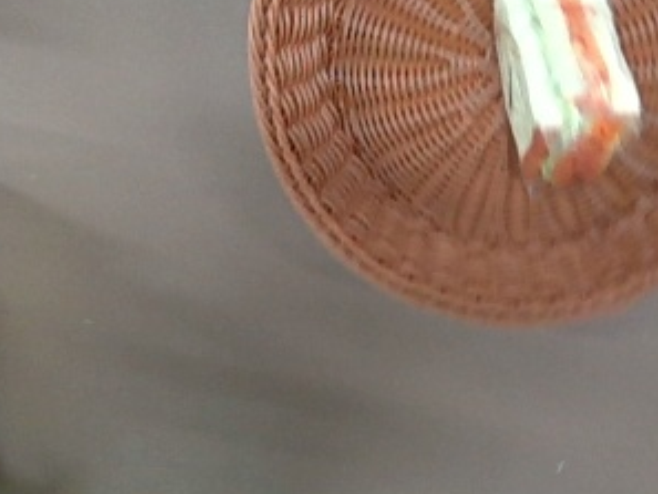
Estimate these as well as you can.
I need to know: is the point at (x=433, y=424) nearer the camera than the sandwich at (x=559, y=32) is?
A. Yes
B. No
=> B. No
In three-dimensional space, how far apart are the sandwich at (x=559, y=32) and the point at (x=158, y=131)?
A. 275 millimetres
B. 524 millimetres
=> A. 275 millimetres
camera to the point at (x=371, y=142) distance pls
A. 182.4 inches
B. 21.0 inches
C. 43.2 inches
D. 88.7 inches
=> B. 21.0 inches
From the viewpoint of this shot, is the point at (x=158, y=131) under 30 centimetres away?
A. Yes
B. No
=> B. No
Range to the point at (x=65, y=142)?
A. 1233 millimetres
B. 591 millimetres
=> B. 591 millimetres
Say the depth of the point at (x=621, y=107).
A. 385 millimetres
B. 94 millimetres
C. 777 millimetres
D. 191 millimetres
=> A. 385 millimetres
